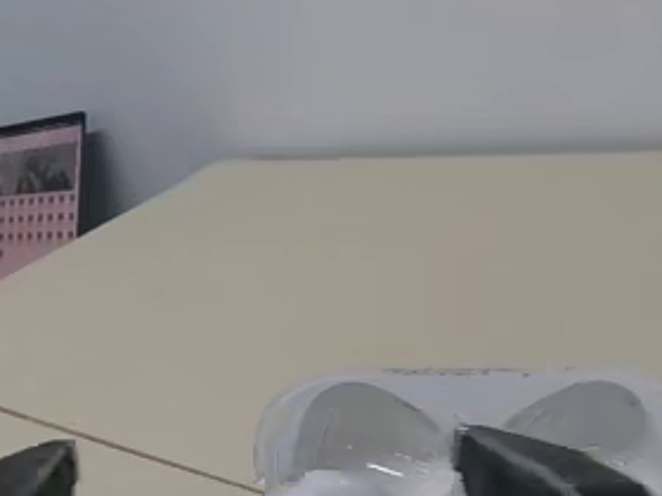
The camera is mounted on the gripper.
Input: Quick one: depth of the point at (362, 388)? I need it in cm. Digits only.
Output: 11.0
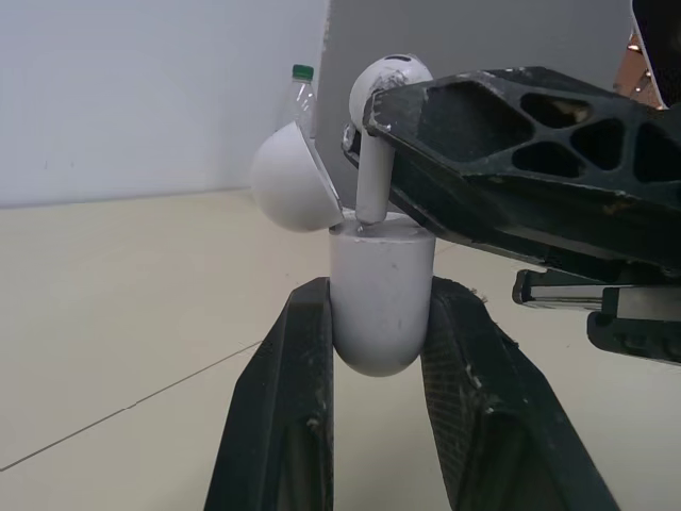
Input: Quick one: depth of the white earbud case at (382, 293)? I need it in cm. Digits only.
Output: 7.5
